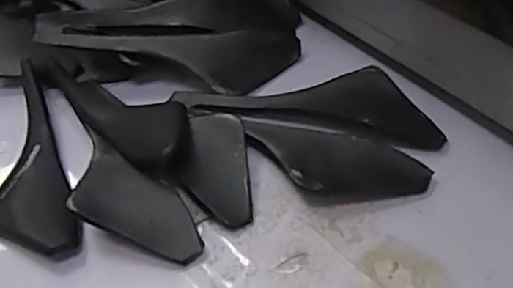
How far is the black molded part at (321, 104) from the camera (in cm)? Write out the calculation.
Edges: (175, 93), (445, 143)
Physical size ≈ 22.2 cm
Apparent size = sqrt((445 - 175)^2 + (143 - 93)^2) = 275 px
Focal length ≈ 580 px
Depth = focal length * physical size / apparent size = 580 * 22.2 / 275 = 46.8 cm
